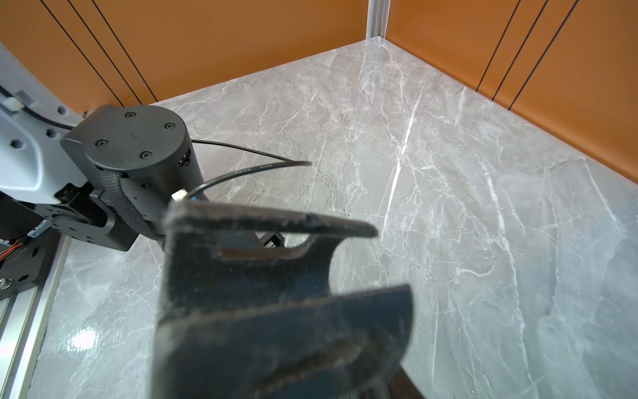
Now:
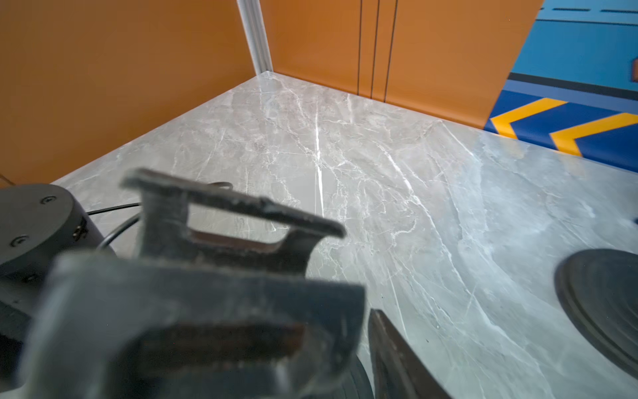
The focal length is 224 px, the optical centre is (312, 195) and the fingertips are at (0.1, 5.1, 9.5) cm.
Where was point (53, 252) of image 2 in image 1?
[164, 170]
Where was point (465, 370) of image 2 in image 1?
out of view
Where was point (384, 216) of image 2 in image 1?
[455, 245]
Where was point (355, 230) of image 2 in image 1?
[415, 245]
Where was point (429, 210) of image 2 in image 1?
[516, 262]
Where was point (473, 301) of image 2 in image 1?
[531, 391]
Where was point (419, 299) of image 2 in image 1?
[462, 352]
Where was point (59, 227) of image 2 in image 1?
[172, 153]
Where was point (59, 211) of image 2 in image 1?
[175, 140]
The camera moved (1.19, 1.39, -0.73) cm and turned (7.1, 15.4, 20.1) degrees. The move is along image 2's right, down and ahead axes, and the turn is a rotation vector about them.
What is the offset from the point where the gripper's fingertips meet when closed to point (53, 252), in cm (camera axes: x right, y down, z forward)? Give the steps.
Match in image 1: (164, 170)
Lens distortion: small, but non-square pixels can throw off triangulation
Estimated depth: about 11.8 cm
Right of the camera: about -13.7 cm
Down from the camera: about 2.8 cm
From the fingertips = (right, down, depth) - fingertips = (-13.7, 2.8, 11.8) - (0.1, 5.1, 9.5) = (-13.8, -2.3, 2.3) cm
Between the fingers? no
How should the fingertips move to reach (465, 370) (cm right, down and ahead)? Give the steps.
Match in image 1: out of view, so can't triangulate
Estimated depth: about 18.8 cm
Right of the camera: about 12.9 cm
Down from the camera: about 13.7 cm
From the fingertips = (right, down, depth) - fingertips = (12.9, 13.7, 18.8) - (0.1, 5.1, 9.5) = (12.8, 8.6, 9.3) cm
Between the fingers? no
